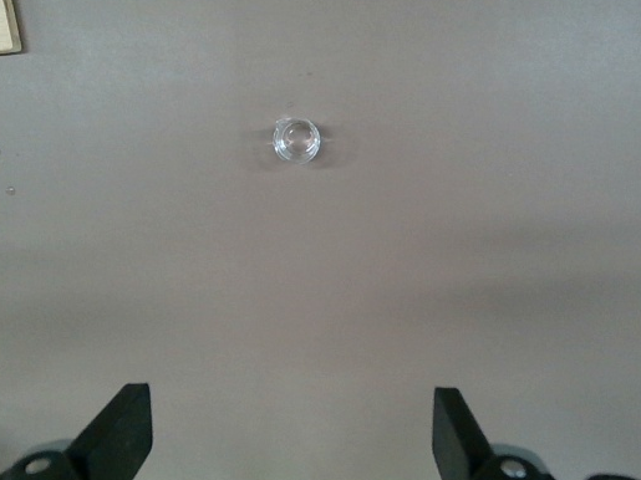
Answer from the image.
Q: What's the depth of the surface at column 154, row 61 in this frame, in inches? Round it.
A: From the viewpoint of this photo, the surface at column 154, row 61 is 21 in away.
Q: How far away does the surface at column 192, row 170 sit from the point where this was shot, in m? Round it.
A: The z-distance from the camera to the surface at column 192, row 170 is 0.56 m.
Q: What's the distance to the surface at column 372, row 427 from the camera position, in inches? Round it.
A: The surface at column 372, row 427 lies at roughly 25 in from the camera.
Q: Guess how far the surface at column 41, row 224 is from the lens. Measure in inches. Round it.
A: From where the picture was taken, the surface at column 41, row 224 is about 23 in away.
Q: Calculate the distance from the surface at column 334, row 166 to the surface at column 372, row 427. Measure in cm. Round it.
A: A straight line from the surface at column 334, row 166 to the surface at column 372, row 427 would be 35 cm long.
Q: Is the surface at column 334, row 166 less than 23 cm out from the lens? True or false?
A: false
